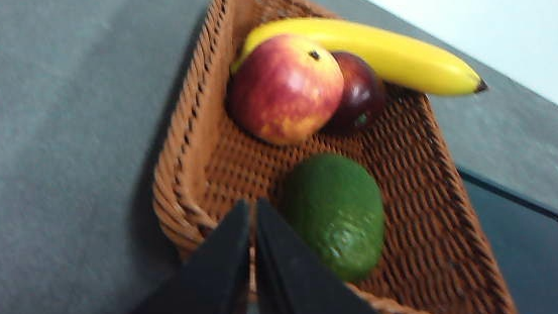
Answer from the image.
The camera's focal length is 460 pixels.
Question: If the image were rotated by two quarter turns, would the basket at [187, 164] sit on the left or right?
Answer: right

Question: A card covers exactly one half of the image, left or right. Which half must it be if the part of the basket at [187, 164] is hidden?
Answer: left

